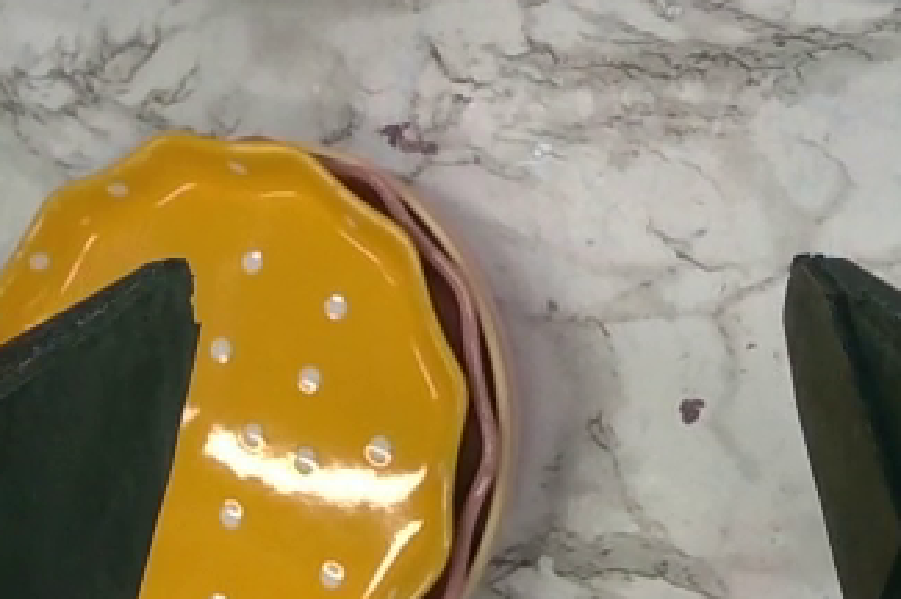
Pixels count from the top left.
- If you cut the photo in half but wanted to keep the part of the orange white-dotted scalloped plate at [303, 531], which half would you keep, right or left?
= left
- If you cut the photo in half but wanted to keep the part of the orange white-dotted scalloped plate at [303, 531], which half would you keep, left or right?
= left
